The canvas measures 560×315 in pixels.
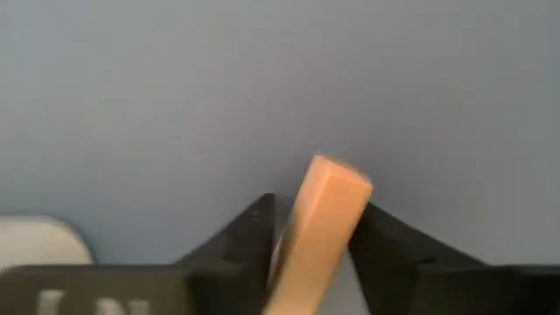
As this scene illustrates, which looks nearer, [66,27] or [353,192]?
[353,192]

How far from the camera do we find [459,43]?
0.09 m

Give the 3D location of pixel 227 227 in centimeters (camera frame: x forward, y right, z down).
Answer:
(7.6, -1.5, 1.8)

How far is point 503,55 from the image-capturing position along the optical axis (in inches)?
3.64

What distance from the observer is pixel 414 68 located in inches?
3.79

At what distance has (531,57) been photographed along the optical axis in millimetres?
92

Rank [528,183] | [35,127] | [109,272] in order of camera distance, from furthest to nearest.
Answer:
[35,127], [528,183], [109,272]

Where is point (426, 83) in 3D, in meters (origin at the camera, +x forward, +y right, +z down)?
(0.096, 0.049, -0.026)

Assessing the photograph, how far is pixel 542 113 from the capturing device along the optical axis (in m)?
0.09

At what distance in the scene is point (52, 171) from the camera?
4.57 inches

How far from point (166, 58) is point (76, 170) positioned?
2.34 inches

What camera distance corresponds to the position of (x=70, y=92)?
0.370 ft

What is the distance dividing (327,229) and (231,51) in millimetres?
71

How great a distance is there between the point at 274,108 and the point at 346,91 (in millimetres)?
26

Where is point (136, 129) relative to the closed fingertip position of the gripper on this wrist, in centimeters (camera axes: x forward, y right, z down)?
(0.1, -6.7, -3.1)

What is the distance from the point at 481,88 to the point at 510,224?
47 mm

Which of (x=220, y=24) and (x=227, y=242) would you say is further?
(x=220, y=24)

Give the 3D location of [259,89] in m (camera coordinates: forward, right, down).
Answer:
(0.104, -0.008, -0.026)

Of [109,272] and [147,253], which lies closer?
[109,272]

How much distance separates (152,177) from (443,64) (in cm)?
11.3

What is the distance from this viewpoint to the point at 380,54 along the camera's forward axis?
0.10m

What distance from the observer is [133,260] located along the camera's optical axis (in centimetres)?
11.5

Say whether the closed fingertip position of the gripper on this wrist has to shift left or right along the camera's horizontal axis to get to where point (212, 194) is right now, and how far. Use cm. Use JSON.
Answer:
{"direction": "left", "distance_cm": 3.7}

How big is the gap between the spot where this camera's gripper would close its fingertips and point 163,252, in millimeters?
61

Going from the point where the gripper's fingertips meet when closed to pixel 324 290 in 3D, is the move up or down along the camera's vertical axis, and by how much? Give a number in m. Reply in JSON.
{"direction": "down", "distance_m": 0.020}

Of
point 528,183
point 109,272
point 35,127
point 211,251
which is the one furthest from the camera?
point 35,127

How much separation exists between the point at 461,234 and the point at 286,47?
0.09 metres
